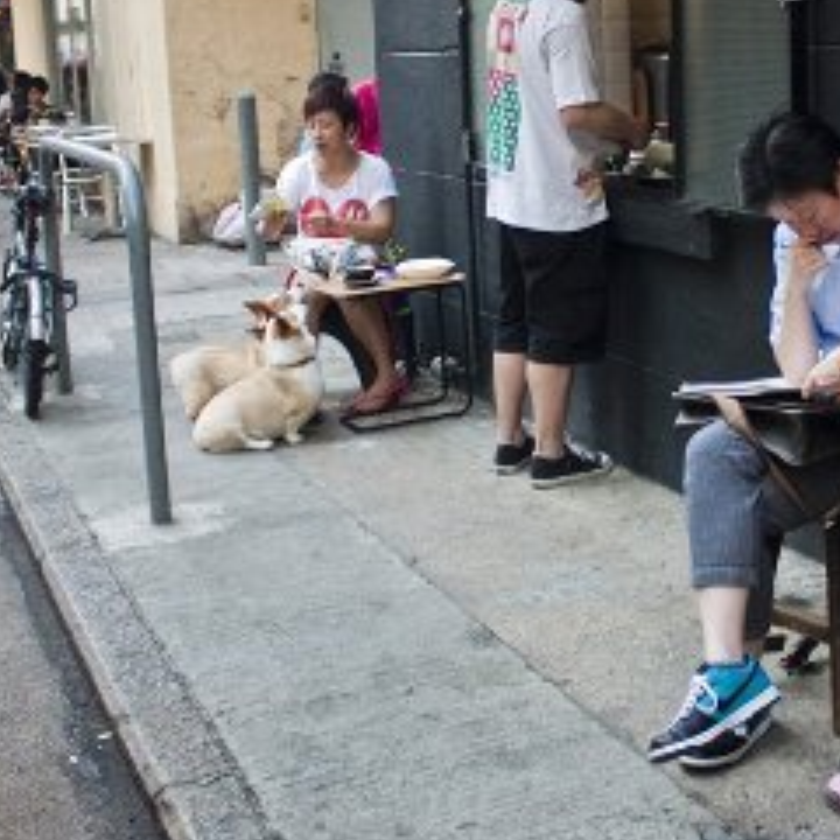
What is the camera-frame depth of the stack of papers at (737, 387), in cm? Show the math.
Opposite edges: (672, 393), (799, 388)
Physical size parallel to the image plane ≈ 27.8 cm
Size in pixels = √((799 − 672)² + (393 − 388)²) = 127 px
Focal length ≈ 1840 px
Depth = focal length × physical size / size in pixels = 1840 × 27.8 / 127 = 402.8 cm
